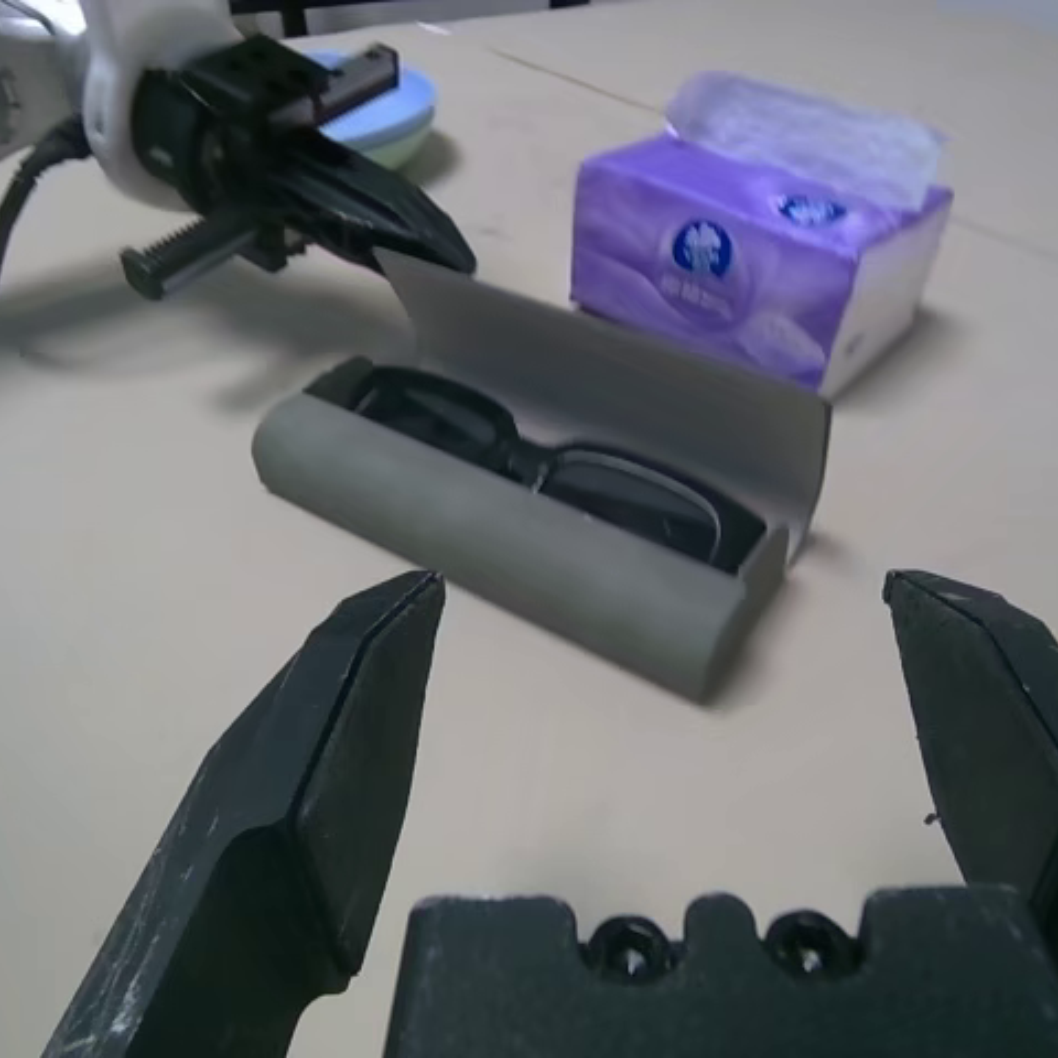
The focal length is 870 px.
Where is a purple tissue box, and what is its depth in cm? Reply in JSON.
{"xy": [792, 281], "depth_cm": 30.0}
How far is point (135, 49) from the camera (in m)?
0.27
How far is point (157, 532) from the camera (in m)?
0.25
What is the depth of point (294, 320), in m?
0.35
